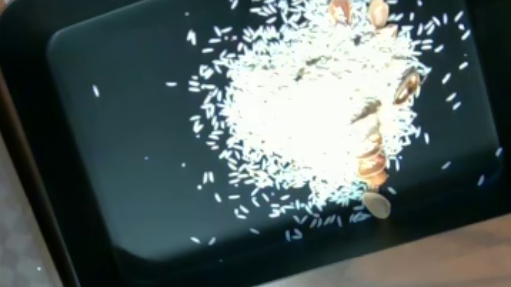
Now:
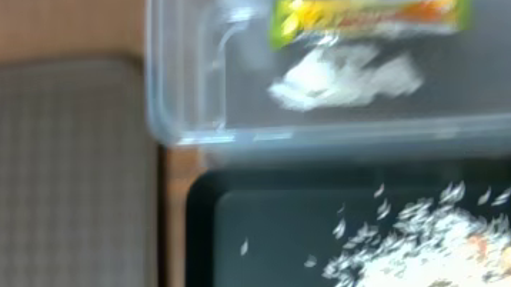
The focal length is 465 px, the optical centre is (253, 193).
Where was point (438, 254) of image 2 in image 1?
[303, 30]
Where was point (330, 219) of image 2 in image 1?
[178, 28]
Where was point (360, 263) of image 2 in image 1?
[224, 65]
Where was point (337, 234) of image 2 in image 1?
[192, 41]
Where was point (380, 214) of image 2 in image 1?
[232, 3]
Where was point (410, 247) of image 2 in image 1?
[272, 32]
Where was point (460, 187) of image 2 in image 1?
out of view
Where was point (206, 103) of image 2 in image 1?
out of view
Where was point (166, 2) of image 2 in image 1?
out of view
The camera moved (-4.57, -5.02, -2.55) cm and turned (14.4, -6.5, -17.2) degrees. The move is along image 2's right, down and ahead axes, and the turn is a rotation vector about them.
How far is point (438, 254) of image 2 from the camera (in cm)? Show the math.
In image 1: (303, 30)
Lens distortion: small
With the camera's turn undone = (303, 30) rotated by (-14.4, 6.5, 17.2) degrees = (381, 178)
Parallax in y = 178 − 254 = -76 px
Pixels from centre = 178 − 193 = -15 px
Depth = (focal length × move down − pixels from centre × move ahead) / parallax = (465 × (-5.02) − (-15) × (-2.55)) / (-76) = (-2334.3 − 38.25) / (-76) = -2372.55 / (-76) = 31.2 cm
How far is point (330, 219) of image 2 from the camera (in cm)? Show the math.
In image 1: (178, 28)
Lens distortion: small
With the camera's turn undone = (178, 28) rotated by (-14.4, 6.5, 17.2) degrees = (265, 144)
Parallax in y = 144 − 219 = -75 px
Pixels from centre = 144 − 193 = -49 px
Depth = (focal length × move down − pixels from centre × move ahead) / parallax = (465 × (-5.02) − (-49) × (-2.55)) / (-75) = (-2334.3 − 124.95) / (-75) = -2459.25 / (-75) = 32.8 cm
